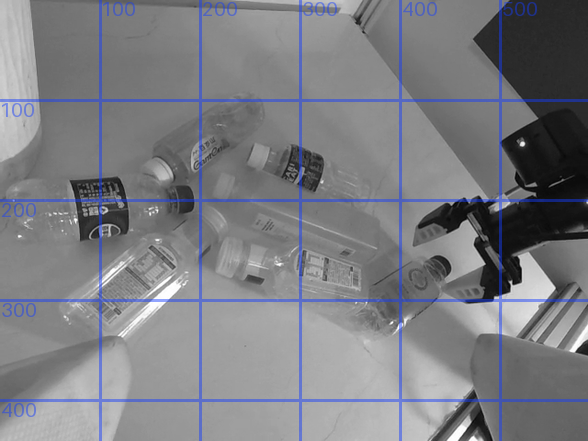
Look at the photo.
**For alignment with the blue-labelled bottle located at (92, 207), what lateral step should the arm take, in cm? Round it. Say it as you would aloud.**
left by eighteen centimetres

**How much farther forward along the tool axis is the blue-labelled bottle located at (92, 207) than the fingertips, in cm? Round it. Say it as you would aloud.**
twenty-two centimetres

